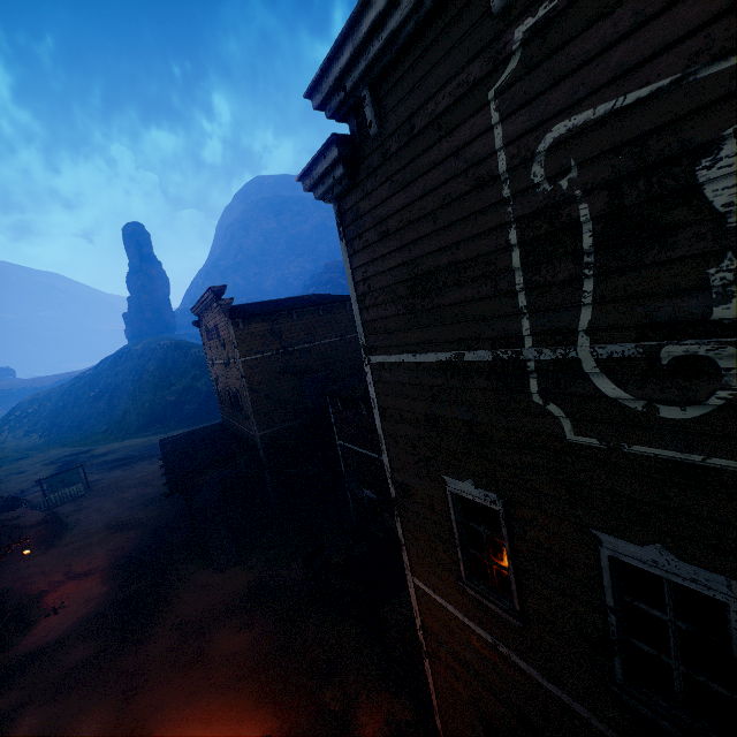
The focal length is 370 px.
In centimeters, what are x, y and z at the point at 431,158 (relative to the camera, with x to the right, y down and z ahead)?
(69, -229, 402)

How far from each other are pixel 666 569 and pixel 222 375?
23.5 meters

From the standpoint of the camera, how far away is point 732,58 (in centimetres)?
207

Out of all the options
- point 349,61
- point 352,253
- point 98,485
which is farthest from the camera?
point 98,485

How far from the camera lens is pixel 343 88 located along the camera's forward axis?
468 cm

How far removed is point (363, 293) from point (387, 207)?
4.46ft

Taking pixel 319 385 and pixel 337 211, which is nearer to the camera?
pixel 337 211

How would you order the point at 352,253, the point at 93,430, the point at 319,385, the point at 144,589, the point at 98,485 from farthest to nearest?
the point at 93,430 > the point at 98,485 > the point at 319,385 > the point at 144,589 > the point at 352,253

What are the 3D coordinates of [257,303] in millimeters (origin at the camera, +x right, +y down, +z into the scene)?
(-6314, -3697, 20938)

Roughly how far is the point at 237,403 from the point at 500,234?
19.9m

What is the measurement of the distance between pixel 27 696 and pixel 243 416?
12.3 metres

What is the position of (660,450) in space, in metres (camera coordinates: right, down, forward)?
(2.22, 0.63, 2.81)

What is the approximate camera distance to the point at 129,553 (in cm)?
1984

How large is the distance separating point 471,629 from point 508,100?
6561mm

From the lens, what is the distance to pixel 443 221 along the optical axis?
13.4 ft

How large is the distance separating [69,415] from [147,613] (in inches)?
2766

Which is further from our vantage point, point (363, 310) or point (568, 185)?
point (363, 310)

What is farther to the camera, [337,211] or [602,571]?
[337,211]

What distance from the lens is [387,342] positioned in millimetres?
5539

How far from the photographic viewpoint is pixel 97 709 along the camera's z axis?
10930 millimetres

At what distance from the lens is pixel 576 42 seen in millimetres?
2668

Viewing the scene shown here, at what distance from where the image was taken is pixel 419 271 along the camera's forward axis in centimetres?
459

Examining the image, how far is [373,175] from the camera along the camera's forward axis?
16.1 feet
